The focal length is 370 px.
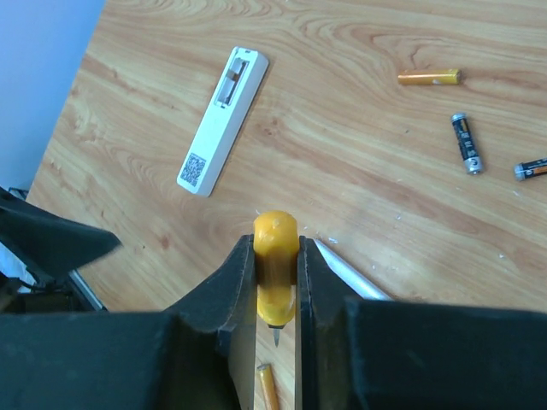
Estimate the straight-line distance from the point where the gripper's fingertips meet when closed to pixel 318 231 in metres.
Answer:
0.156

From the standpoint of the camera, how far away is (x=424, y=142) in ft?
0.868

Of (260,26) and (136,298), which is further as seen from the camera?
(136,298)

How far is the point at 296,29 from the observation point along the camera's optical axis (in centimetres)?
34.7

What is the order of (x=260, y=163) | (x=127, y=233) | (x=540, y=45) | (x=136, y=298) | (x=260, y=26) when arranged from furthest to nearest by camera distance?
1. (x=127, y=233)
2. (x=136, y=298)
3. (x=260, y=26)
4. (x=260, y=163)
5. (x=540, y=45)

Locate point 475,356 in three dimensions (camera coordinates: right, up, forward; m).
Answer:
(0.018, -0.013, 0.032)

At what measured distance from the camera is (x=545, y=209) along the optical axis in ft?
0.716

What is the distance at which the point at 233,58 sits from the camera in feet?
1.175

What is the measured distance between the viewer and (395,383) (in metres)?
0.031

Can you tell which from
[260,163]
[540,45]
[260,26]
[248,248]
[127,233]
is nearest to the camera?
[248,248]

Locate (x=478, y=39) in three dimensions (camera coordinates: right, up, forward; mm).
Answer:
(144, 117, 255)

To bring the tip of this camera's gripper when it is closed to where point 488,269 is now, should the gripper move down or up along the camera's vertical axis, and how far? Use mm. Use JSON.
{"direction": "down", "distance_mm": 24}

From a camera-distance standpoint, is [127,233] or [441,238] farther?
[127,233]

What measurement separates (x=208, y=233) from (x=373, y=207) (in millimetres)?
169

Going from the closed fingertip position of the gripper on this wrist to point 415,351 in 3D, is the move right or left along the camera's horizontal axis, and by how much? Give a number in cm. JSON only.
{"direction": "right", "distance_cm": 1.8}

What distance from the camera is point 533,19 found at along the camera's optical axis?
238 mm

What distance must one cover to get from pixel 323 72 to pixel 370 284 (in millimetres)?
185

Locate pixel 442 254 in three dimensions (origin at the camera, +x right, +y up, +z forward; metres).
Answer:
(0.114, -0.033, 0.246)

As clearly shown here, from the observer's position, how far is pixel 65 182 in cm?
54.2

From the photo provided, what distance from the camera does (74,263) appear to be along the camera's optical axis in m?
0.253

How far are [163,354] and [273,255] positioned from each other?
7.9cm

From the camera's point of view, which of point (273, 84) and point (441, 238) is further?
point (273, 84)

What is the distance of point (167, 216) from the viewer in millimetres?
405

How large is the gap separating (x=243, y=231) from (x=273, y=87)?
141 mm

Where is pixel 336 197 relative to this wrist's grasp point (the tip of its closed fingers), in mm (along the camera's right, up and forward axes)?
(56, 23, 147)

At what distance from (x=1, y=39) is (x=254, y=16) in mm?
413

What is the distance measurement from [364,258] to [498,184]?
0.334 feet
